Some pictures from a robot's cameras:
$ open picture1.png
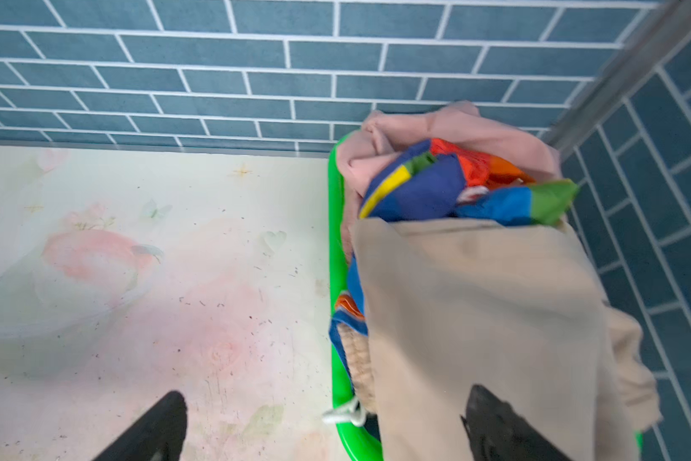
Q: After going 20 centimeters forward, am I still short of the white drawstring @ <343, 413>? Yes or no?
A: No.
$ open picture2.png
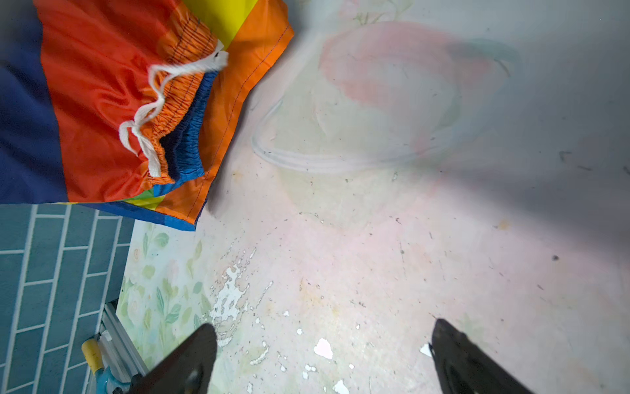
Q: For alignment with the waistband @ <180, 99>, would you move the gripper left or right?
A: left
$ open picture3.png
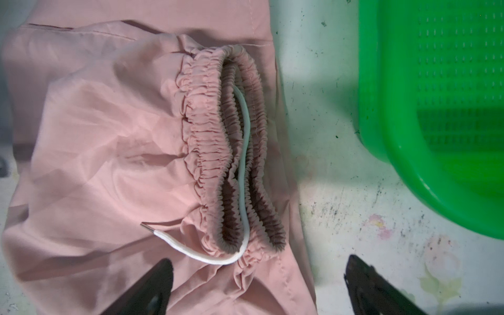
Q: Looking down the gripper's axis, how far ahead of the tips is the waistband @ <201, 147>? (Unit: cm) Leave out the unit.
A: 6.6
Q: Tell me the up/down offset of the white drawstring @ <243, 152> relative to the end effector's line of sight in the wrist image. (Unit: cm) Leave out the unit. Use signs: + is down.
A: -2.9
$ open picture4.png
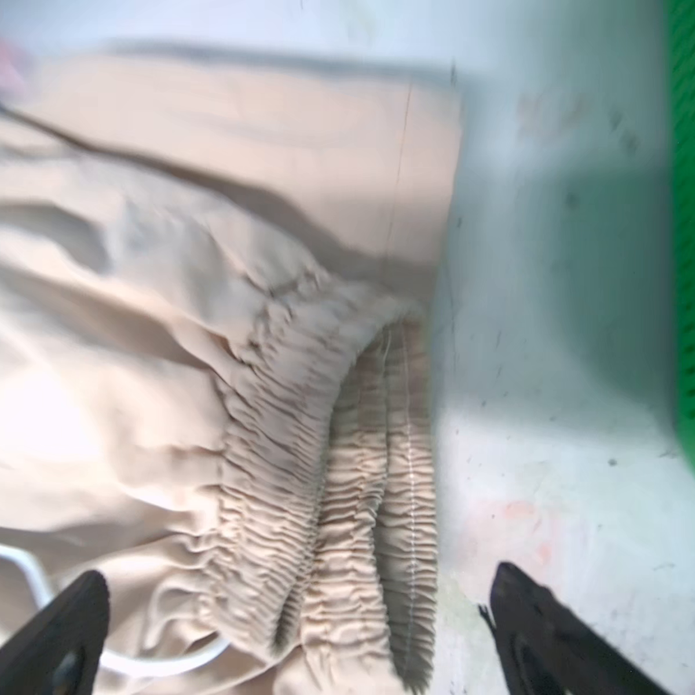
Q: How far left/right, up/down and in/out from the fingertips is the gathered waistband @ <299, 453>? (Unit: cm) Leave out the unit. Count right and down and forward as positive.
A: (0.4, -0.3, 4.3)
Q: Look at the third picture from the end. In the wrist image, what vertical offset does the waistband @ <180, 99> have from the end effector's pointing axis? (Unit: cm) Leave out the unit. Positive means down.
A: -7.4
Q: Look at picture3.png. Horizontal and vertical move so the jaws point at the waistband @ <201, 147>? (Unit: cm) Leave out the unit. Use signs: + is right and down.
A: (-4.0, -3.5)
